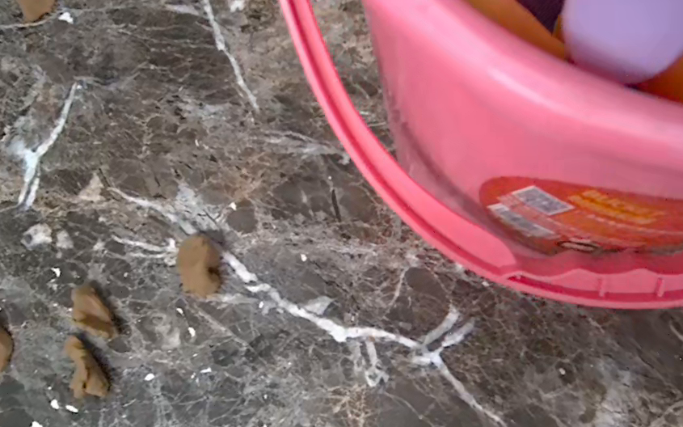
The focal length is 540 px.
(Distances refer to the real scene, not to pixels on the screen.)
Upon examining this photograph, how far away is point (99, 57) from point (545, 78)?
0.290m

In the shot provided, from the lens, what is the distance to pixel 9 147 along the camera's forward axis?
1.022 ft

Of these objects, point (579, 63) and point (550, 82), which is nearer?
point (550, 82)

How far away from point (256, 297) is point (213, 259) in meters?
0.028

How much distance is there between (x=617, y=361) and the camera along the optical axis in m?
0.245

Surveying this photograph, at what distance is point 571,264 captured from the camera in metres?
0.177

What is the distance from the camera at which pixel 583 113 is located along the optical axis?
9.4cm

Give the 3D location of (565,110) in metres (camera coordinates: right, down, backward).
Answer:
(0.038, -0.016, -0.095)

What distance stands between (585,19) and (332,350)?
182 millimetres

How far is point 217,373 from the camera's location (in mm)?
262

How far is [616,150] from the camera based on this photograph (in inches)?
3.72

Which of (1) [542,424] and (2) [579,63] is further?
(1) [542,424]

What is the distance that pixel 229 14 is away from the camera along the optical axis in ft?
1.058

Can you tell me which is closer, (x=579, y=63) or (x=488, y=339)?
(x=579, y=63)

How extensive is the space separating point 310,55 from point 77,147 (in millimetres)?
202

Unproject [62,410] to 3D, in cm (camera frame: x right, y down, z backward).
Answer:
(-13.9, 9.2, -26.4)

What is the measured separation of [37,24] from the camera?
33.4 centimetres

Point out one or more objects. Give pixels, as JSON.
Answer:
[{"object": "bucket", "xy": [464, 118]}]
